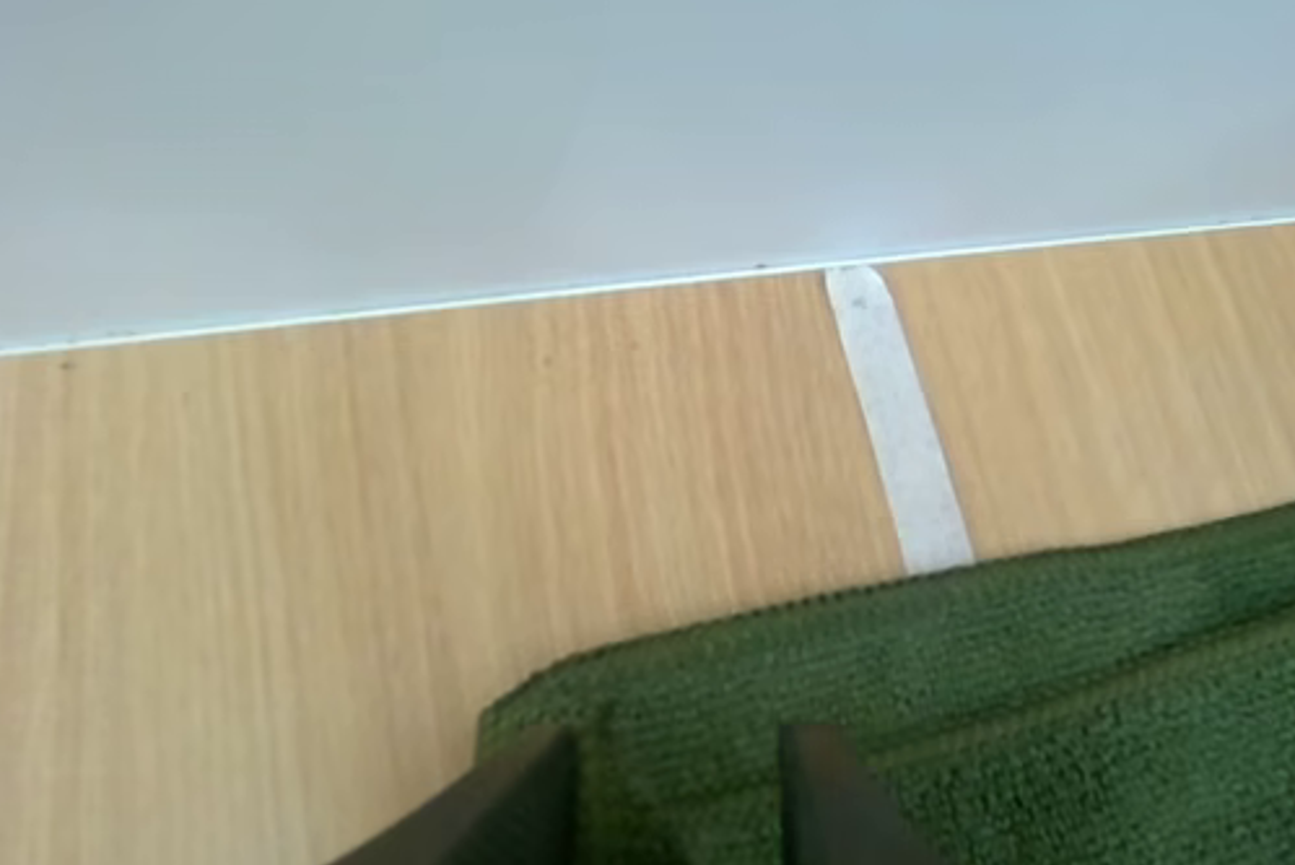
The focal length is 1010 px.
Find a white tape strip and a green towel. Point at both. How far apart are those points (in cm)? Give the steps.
White tape strip: at (909, 450), depth ≈ 17.1 cm
Green towel: at (1278, 752), depth ≈ 15.4 cm
Gap in the image plane ≈ 7.2 cm
Depth gap = 17.1 − 15.4 = 1.7 cm
Distance = √(gap in the image plane² + depth gap²) = √(7.2² + 1.7²) = 7.4 cm
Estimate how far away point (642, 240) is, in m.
0.163
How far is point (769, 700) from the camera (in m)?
0.150
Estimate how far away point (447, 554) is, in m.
0.152
